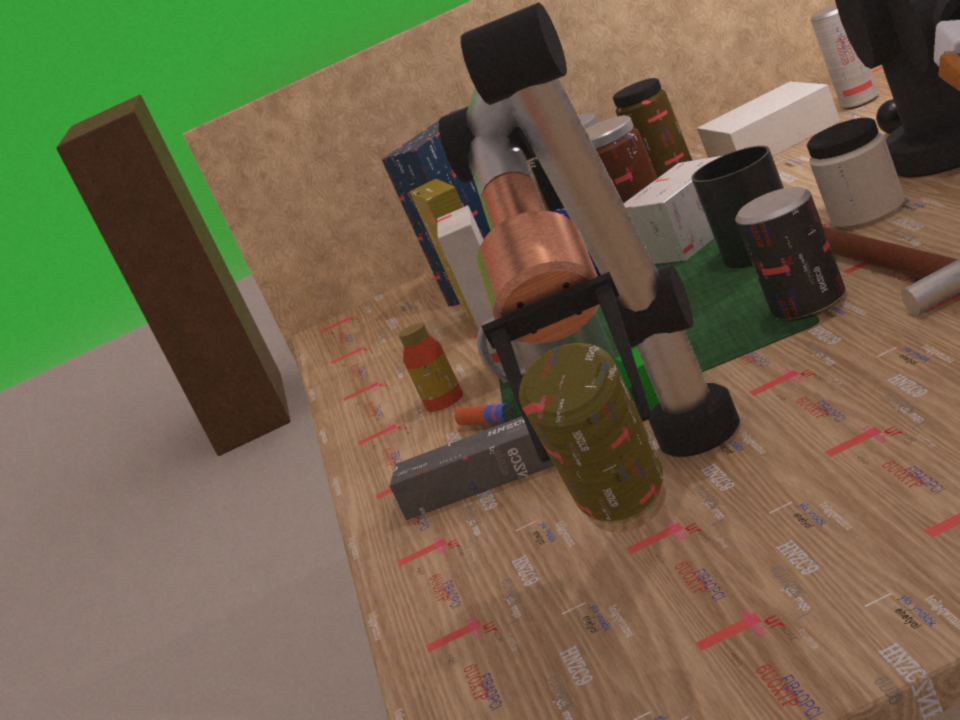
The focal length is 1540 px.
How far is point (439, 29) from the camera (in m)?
2.128
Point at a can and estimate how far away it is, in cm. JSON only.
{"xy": [843, 61], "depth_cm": 203.7}
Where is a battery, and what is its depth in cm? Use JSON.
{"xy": [484, 414], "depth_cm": 154.1}
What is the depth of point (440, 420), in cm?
162.5
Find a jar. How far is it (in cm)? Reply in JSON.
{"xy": [855, 173], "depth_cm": 160.2}
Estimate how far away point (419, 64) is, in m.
2.135
